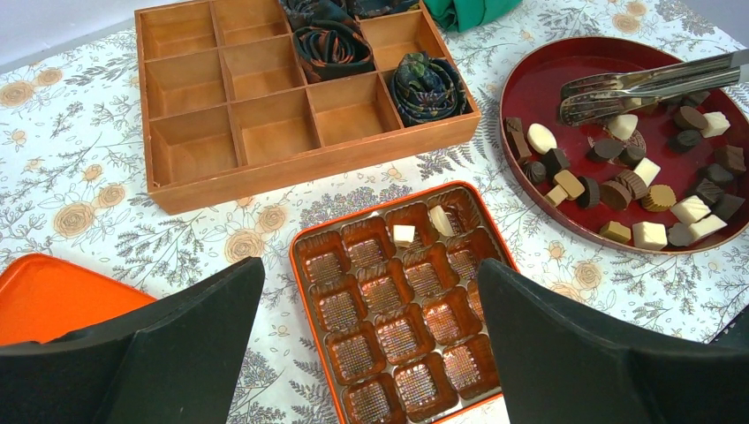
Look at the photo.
Could the gripper sweep through the whole left half of the photo and hit the orange lid near (58, 298)?
yes
Because of the orange lid near (58, 298), which side of the frame is the safe lane, right or left?
right
